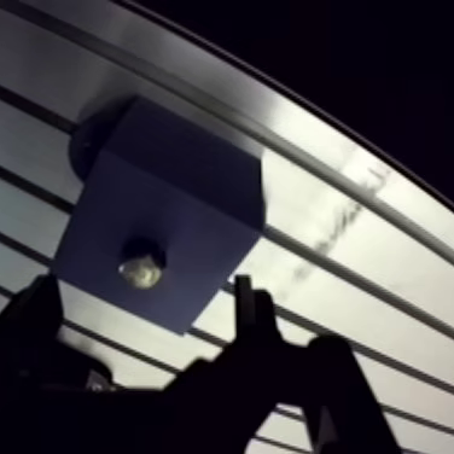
Width-wise, the blue square block at pixel column 174, row 184 comes in at 7.3 cm.
The depth of the blue square block at pixel column 174, row 184 is 18.3 cm.
